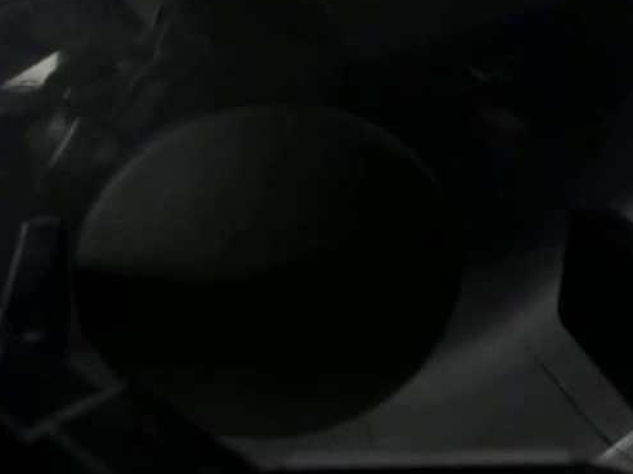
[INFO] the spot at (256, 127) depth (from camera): 0.140 metres
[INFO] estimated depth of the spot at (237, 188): 0.141 metres
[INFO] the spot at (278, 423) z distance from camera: 0.151 metres
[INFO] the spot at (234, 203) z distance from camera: 0.142 metres
